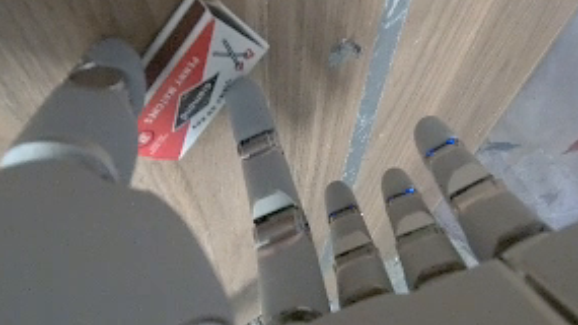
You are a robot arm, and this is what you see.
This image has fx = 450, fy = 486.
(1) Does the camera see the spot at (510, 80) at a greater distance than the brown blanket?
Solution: This photo doesn't show any brown blanket.
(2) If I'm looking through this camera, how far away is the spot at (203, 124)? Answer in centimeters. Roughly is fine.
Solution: approximately 19 centimeters
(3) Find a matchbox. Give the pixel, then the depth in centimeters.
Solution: (195, 76), 15 centimeters
